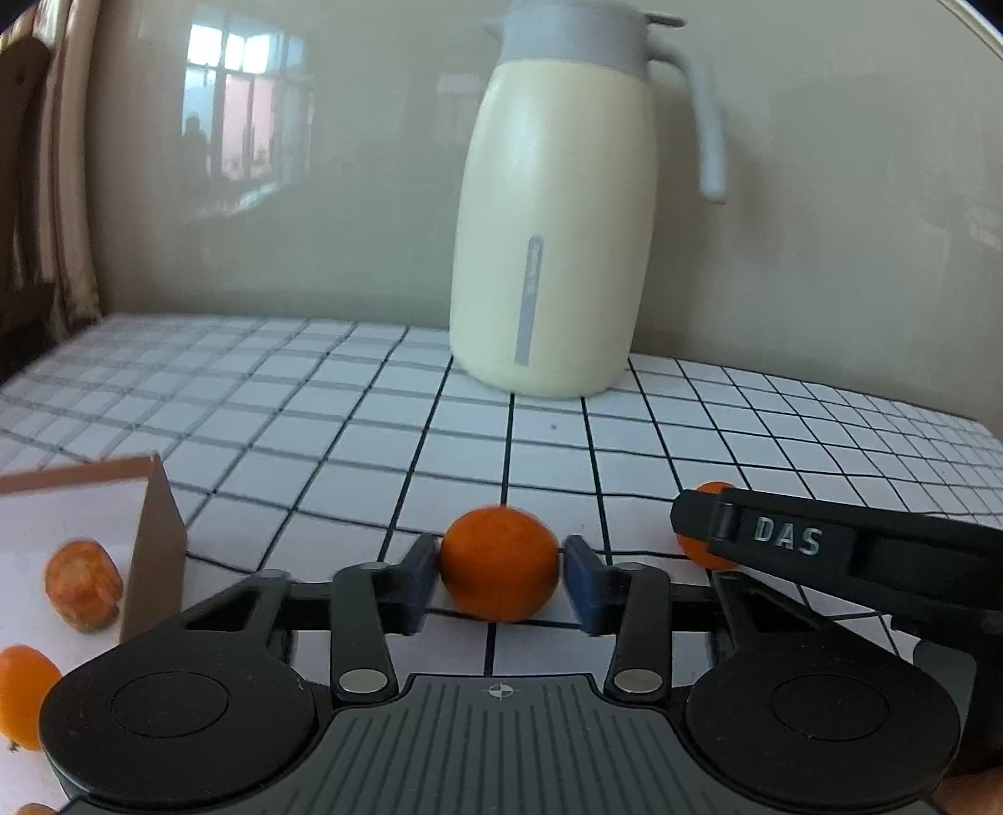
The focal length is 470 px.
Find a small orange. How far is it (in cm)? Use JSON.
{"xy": [499, 555], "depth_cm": 13.1}
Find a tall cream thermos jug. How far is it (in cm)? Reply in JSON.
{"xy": [555, 224], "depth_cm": 24.5}
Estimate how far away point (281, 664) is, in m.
0.06
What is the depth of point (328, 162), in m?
0.35
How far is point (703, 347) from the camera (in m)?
0.42
